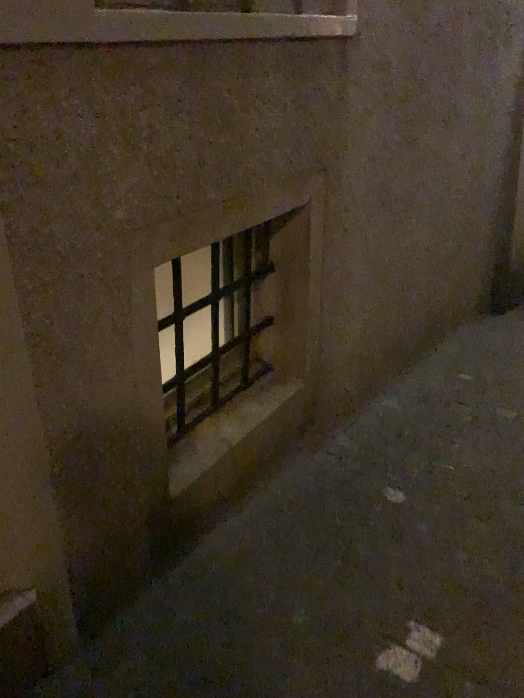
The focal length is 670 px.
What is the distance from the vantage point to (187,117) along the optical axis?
1.61 meters

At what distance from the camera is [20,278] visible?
1.26m

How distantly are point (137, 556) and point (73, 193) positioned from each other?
0.98 metres

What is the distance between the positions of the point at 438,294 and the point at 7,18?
10.4 ft

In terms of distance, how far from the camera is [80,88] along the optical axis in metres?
1.29

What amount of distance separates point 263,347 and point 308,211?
1.79ft

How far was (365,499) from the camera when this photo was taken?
2.48m

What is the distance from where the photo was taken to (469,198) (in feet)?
13.7

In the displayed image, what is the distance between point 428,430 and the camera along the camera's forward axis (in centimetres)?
309

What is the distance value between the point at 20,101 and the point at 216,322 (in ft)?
3.57

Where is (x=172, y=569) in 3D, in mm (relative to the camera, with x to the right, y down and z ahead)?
(-266, 652, 1988)

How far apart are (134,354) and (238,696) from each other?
2.78 feet

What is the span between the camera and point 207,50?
1.62 meters

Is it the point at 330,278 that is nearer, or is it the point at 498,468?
the point at 330,278

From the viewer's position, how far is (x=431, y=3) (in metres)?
2.86

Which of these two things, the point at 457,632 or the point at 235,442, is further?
the point at 235,442

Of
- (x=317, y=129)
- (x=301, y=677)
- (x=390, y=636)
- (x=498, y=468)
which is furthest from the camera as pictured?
(x=498, y=468)

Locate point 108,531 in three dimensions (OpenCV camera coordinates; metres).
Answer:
(-0.39, 0.46, 1.69)

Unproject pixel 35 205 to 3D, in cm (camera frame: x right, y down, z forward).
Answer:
(-43, -27, 126)

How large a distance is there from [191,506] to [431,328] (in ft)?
8.01

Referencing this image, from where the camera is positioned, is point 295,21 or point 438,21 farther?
point 438,21

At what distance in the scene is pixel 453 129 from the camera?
3.56m

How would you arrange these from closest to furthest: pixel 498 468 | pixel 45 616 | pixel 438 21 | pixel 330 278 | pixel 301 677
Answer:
pixel 45 616 → pixel 301 677 → pixel 330 278 → pixel 498 468 → pixel 438 21
